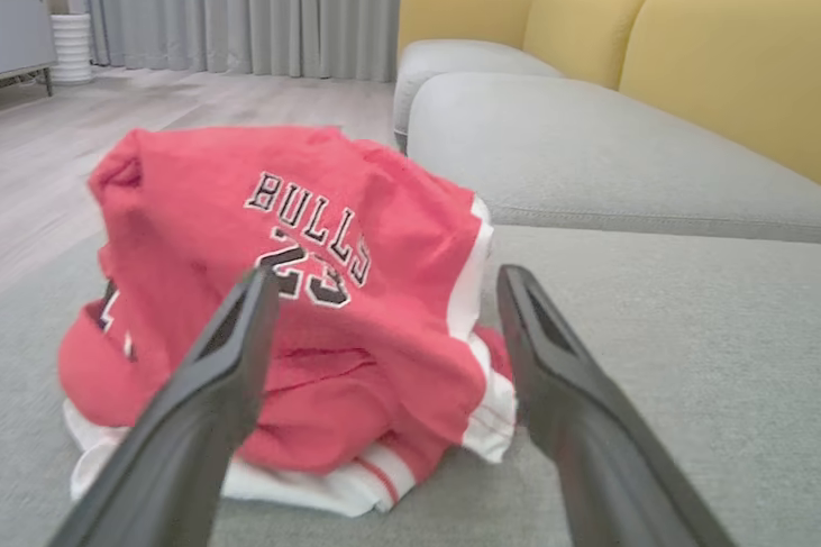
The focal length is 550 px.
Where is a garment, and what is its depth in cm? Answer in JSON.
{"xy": [295, 309], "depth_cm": 19.3}
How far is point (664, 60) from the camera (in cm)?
136.7
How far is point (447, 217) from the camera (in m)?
0.257
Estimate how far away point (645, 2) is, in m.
1.525
